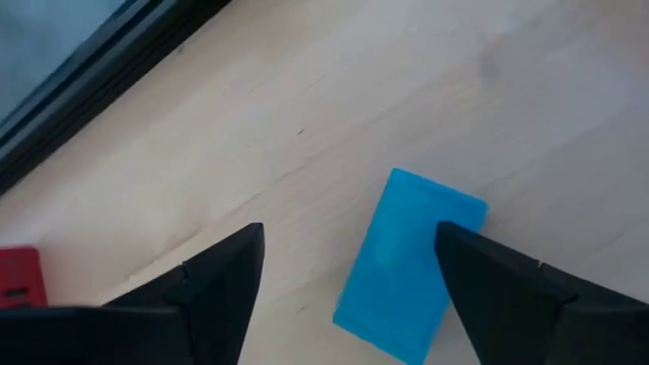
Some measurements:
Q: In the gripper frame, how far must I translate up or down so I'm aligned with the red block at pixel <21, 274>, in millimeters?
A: 62 mm down.
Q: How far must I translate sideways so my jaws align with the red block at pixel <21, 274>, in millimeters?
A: 185 mm to the left.
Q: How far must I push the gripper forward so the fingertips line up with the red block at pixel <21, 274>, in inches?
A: 2.4 in.
